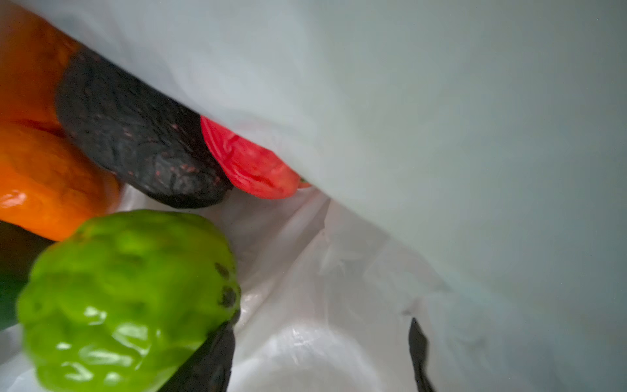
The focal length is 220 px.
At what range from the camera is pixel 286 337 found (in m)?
0.143

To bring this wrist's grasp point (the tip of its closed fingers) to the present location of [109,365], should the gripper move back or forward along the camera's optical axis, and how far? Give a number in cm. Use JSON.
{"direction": "back", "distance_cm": 2.2}

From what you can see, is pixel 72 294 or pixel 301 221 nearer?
pixel 72 294

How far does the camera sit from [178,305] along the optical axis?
0.084m

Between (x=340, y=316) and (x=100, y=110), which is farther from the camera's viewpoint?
(x=340, y=316)

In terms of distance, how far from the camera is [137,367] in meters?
0.074

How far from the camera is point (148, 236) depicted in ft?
0.294

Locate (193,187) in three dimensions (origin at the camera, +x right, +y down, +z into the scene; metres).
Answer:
(-0.060, -0.007, 0.106)

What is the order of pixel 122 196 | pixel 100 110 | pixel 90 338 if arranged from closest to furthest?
pixel 90 338 → pixel 100 110 → pixel 122 196

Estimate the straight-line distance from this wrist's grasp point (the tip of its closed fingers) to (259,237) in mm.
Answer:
69

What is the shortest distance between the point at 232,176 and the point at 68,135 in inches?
3.03

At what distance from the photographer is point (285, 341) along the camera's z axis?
0.143 m

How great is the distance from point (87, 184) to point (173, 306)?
0.279ft

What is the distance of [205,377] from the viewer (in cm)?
7.0

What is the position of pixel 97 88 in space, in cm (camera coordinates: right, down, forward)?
(-9.5, -4.7, 9.5)

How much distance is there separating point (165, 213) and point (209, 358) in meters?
0.063

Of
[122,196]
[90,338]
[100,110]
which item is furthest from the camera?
[122,196]

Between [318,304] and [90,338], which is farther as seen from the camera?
[318,304]

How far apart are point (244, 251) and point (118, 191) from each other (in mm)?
80

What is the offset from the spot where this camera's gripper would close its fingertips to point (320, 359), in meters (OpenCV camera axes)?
(0.002, 0.044, 0.048)

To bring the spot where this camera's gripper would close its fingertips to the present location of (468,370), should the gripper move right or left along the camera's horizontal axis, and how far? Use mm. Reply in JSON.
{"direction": "right", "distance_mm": 93}

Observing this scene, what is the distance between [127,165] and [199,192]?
0.031m

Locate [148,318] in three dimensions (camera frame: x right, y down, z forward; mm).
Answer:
(-60, 38, 77)

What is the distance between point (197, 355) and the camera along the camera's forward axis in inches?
2.85

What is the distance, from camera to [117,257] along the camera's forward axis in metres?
0.082

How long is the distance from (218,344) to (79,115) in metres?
0.109

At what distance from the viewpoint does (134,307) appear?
0.077 m
